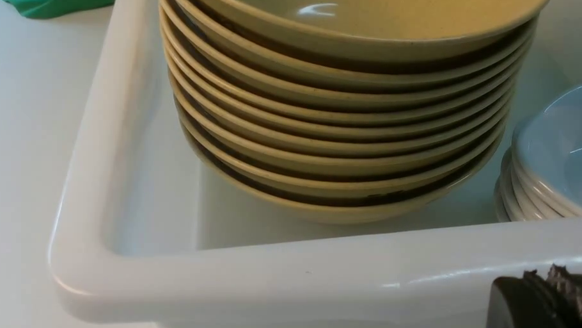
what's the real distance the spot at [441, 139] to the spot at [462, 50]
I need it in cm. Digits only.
5.0
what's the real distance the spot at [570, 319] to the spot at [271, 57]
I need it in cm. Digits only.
18.6
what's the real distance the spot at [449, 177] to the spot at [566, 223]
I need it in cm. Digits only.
9.3
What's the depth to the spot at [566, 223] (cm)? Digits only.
22.8
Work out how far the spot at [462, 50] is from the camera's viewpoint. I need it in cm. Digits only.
25.8
